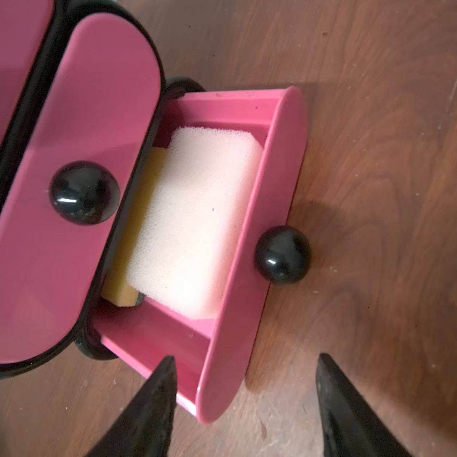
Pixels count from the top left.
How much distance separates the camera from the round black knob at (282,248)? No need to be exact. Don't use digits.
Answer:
Thirteen centimetres
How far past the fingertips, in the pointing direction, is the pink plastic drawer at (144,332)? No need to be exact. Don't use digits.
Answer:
Six centimetres
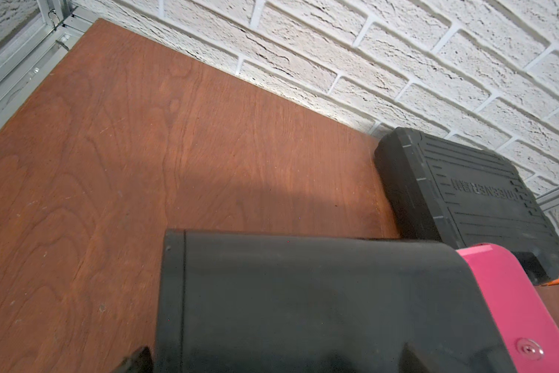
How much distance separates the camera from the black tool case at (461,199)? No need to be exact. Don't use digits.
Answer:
Forty-one centimetres
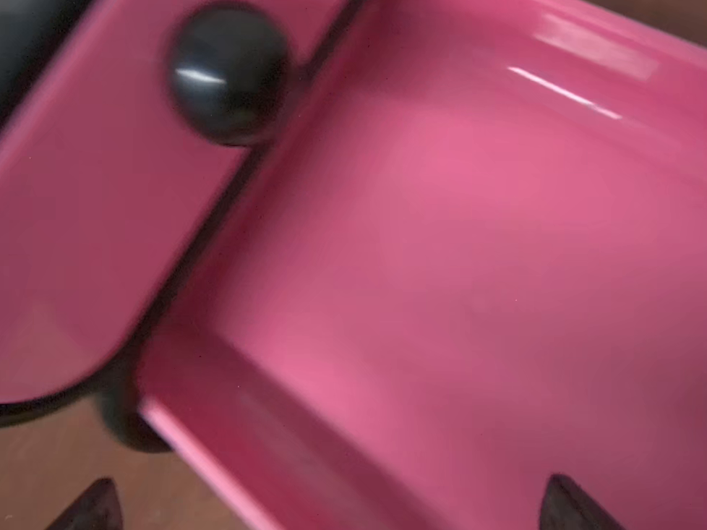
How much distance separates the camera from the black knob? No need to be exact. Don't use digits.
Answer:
Eleven centimetres
